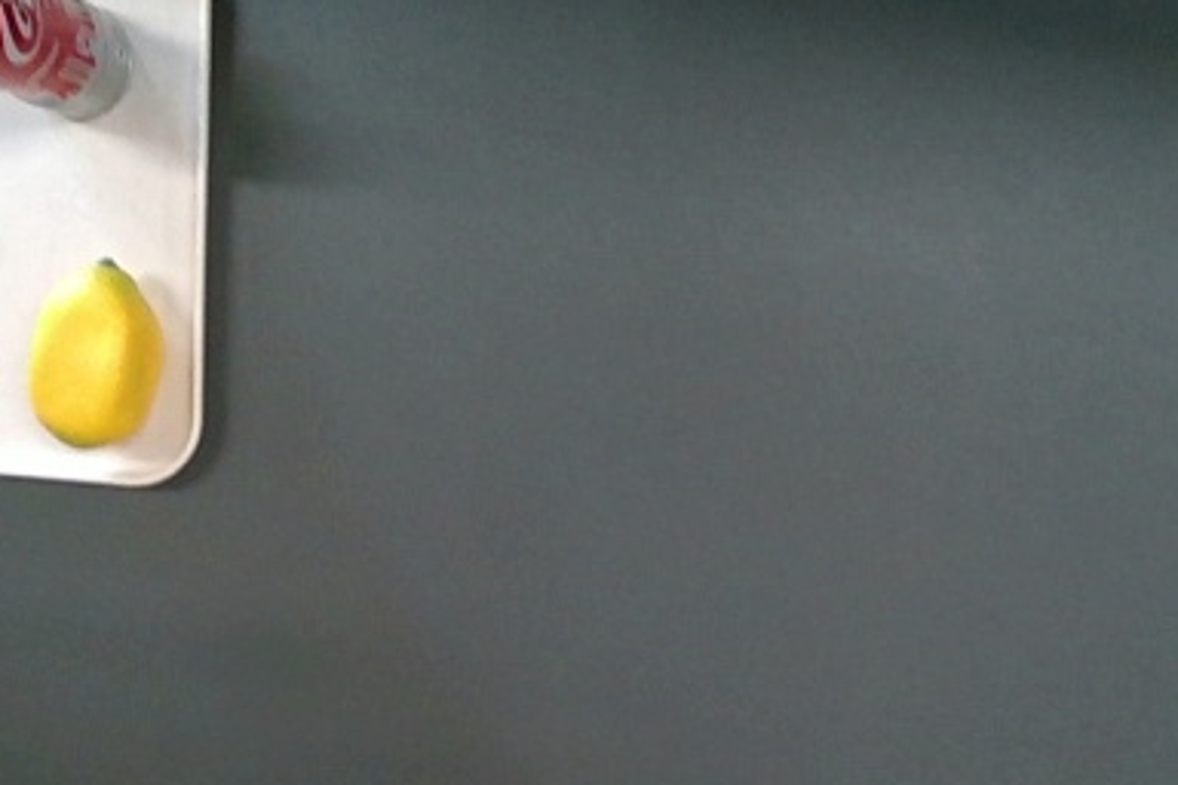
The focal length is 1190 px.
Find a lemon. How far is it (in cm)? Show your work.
Position in the image: (96, 348)
Endpoints: (98, 262), (98, 446)
Span in pixels = 446 − 262 = 184 px
Actual span ≈ 8.5 cm
Depth = focal length × actual span ÷ span in pixels = 1190 × 8.5 ÷ 184 = 55.0 cm
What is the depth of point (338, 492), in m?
0.59
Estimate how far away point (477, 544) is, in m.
0.59
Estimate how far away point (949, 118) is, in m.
0.56
